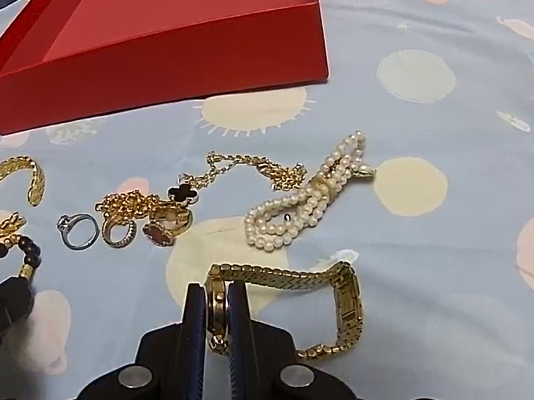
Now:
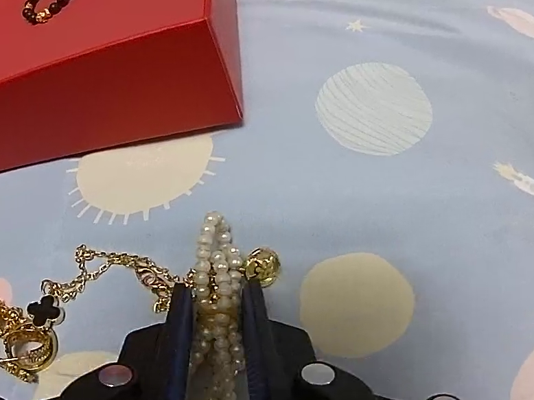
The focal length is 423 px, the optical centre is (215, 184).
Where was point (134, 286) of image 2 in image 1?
[256, 176]
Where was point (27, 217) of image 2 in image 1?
[160, 137]
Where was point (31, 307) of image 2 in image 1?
[172, 191]
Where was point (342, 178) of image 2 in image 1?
[396, 114]
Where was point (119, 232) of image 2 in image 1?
[242, 142]
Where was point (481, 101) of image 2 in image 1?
[488, 75]
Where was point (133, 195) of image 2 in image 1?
[250, 121]
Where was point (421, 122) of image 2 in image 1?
[447, 86]
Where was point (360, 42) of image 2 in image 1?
[405, 36]
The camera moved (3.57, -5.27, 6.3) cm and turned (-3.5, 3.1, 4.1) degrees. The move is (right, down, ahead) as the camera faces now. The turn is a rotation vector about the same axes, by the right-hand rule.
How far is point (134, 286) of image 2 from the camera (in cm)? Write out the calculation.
Same point in image 1: (256, 176)
Lens distortion: small
Without the rotation = (256, 176) rotated by (3.5, -3.1, -4.1) degrees = (232, 148)
Shift in y = 148 - 286 = -138 px
Pixels from centre = 148 - 184 = -36 px
Depth = (focal length * move down - pixels from centre * move ahead) / shift = (423 * (-5.27) - (-36) * 6.3) / (-138) = (-2229.21 - (-226.8)) / (-138) = -2002.41 / (-138) = 14.5 cm
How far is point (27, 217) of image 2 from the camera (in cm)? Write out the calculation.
Same point in image 1: (160, 137)
Lens distortion: too large to triangulate
Estimated depth: about 17.2 cm
